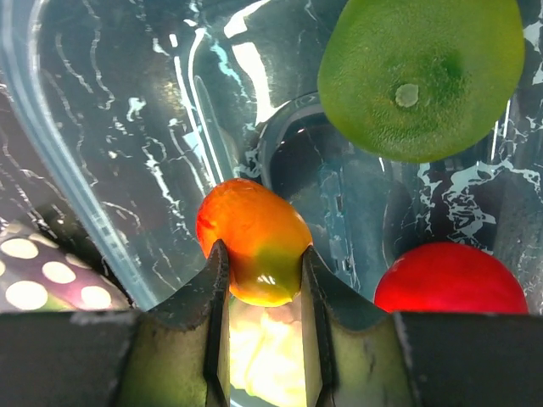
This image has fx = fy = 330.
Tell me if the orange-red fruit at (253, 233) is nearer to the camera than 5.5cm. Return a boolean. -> false
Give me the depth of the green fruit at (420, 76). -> ~11.0cm
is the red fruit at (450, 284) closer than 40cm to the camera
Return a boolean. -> true
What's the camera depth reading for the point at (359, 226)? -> ~22.7cm
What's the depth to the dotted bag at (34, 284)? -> ~28.7cm
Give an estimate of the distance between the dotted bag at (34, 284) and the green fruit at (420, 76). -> ~33.3cm
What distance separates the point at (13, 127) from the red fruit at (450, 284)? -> ~34.7cm
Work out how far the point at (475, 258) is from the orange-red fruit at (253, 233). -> ~12.5cm
